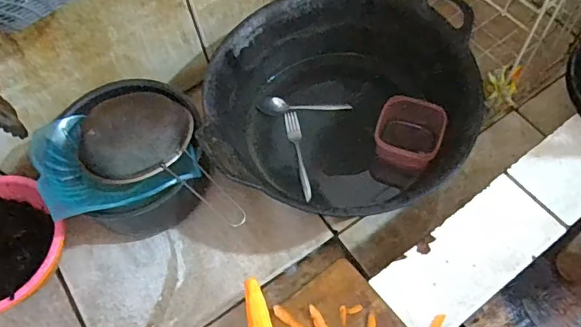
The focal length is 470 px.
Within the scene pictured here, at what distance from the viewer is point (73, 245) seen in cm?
77.8

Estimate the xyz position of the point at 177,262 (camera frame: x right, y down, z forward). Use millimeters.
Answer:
(-182, 159, 763)

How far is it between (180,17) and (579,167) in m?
0.63

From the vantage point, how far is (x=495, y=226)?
0.61 m

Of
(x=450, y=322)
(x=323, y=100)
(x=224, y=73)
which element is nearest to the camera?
(x=450, y=322)

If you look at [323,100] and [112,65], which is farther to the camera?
[323,100]

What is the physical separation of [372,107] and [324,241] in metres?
0.26

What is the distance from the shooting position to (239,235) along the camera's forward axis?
78.3 centimetres

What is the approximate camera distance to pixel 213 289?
29.13 inches

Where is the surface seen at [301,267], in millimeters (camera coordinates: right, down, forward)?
(17, 165, 755)

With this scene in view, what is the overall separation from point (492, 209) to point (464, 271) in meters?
0.10

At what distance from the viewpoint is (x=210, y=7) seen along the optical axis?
803 millimetres

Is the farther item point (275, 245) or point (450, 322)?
point (275, 245)

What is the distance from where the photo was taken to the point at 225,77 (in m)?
0.76

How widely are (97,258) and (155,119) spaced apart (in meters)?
0.27

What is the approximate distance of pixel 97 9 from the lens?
2.220 ft

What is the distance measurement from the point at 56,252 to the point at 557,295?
80.7 cm

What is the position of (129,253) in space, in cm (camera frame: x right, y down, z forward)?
(-26.2, 14.7, 77.3)

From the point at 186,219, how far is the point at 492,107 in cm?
54.3

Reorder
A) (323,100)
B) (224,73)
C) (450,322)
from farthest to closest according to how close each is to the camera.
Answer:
(323,100), (224,73), (450,322)

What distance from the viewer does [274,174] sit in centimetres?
80.8

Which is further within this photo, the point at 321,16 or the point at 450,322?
the point at 321,16

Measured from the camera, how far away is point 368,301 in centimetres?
55.8
